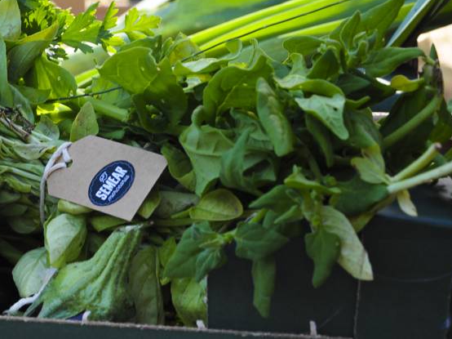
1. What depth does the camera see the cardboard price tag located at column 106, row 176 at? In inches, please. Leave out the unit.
51.7
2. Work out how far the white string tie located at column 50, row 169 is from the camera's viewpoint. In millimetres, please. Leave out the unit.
1324
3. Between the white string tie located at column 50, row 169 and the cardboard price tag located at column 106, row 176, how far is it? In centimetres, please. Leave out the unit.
4.9
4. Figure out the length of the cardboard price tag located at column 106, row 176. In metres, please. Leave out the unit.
0.096
